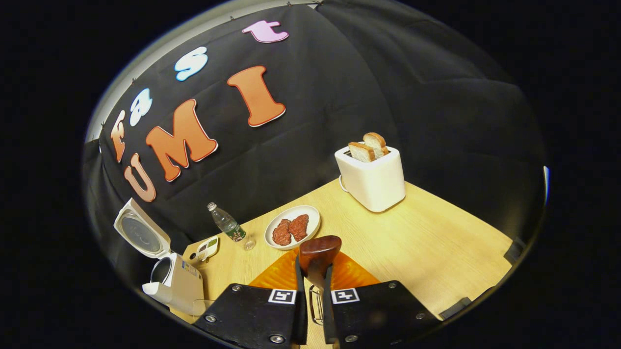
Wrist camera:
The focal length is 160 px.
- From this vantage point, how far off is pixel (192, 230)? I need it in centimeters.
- approx. 64.9cm
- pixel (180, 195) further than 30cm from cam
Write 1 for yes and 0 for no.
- 1
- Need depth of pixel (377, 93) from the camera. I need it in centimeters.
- approx. 60.2cm
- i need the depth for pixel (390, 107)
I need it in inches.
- approx. 23.6in
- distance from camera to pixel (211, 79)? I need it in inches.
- approx. 17.5in
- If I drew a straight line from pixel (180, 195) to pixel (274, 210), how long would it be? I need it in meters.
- approx. 0.505m
